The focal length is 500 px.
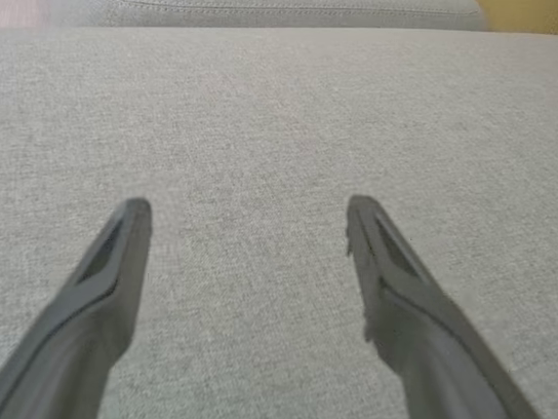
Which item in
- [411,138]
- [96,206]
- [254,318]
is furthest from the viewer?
[411,138]

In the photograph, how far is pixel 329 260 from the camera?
0.199 metres

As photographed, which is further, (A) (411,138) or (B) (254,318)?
(A) (411,138)

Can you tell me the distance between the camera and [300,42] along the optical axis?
368mm

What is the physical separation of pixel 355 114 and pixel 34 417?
248mm

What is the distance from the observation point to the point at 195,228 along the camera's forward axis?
0.197 metres

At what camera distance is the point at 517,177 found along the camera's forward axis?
0.874 ft

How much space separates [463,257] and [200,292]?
0.112m

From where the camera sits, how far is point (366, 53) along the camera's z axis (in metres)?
0.367

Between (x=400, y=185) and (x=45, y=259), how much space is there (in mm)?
158

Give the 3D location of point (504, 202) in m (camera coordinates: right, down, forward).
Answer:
(0.108, -0.004, 0.247)

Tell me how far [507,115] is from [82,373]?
0.312 m

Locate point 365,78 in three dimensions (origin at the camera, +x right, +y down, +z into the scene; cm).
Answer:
(5.6, -8.5, 32.4)

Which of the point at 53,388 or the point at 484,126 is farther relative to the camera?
the point at 484,126

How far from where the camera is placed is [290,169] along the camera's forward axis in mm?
234

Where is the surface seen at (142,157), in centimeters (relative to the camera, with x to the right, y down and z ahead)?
(-6.2, -2.3, 22.1)

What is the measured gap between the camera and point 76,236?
0.598 ft

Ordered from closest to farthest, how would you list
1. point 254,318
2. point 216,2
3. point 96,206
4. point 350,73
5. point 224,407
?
point 224,407, point 254,318, point 96,206, point 350,73, point 216,2

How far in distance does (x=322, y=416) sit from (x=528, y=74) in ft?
1.119

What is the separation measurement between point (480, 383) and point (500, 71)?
0.369 metres

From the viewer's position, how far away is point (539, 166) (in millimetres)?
279

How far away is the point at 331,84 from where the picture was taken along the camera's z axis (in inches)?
12.22

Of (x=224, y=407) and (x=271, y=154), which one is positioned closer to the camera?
(x=224, y=407)
